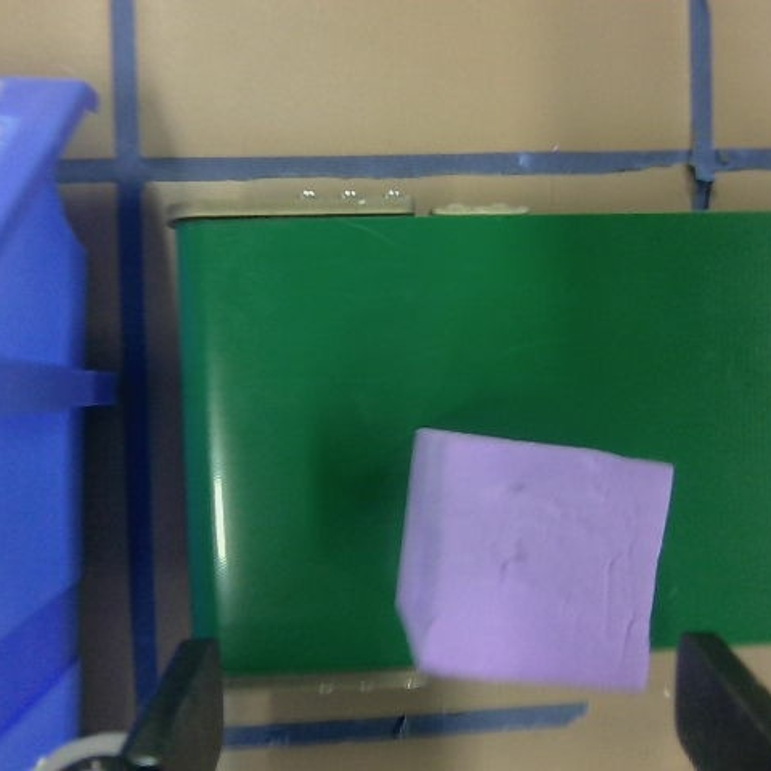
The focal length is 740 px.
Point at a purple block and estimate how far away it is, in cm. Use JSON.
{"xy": [532, 542], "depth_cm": 19.9}
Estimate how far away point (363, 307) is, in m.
0.242
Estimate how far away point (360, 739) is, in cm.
31.7
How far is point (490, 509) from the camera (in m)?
0.200
